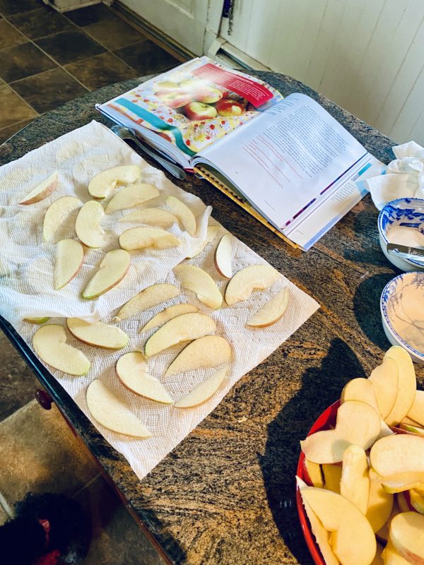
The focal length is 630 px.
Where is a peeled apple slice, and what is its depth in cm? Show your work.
Position in the image: (113, 412)
Edges: (87, 389), (147, 437)
Apparent size = sqrt((147 - 87)^2 + (437 - 389)^2) = 77 px
True size: about 7.9 cm
Distance = focal length * true size / apparent size = 630 * 7.9 / 77 = 64.6 cm
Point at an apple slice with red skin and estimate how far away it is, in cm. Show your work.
Position in the image: (42, 190)
Edges: (18, 203), (58, 176)
Apparent size = sqrt((58 - 18)^2 + (203 - 176)^2) = 48 px
True size: about 6.1 cm
Distance = focal length * true size / apparent size = 630 * 6.1 / 48 = 80.1 cm
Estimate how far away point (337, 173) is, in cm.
90.3
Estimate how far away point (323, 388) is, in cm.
71.2
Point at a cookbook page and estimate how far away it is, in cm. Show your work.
Position in the image: (285, 157)
Edges: (195, 165), (353, 138)
Apparent size = sqrt((353 - 195)^2 + (165 - 138)^2) = 160 px
True size: about 22.3 cm
Distance = focal length * true size / apparent size = 630 * 22.3 / 160 = 87.8 cm
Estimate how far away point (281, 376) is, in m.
0.716
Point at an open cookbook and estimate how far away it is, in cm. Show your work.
Position in the image: (257, 152)
Edges: (136, 87), (361, 197)
Apparent size = sqrt((361 - 136)^2 + (197 - 87)^2) = 250 px
True size: about 35.5 cm
Distance = focal length * true size / apparent size = 630 * 35.5 / 250 = 89.5 cm
